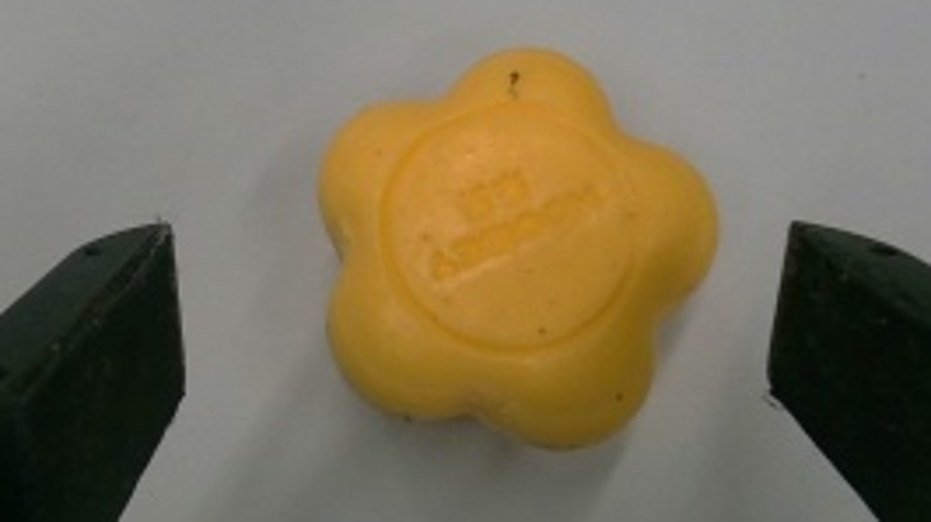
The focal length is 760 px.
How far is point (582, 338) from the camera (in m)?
0.109
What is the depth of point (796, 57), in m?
0.154
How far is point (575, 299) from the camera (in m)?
0.110
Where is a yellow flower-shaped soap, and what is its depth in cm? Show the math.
Pixel: (523, 225)
Opposite edges: (320, 199), (699, 282)
Size in the image = √((699 - 320)² + (282 - 199)²) = 388 px
True size ≈ 6.1 cm
Depth = focal length × true size / size in the image = 760 × 6.1 / 388 = 11.9 cm
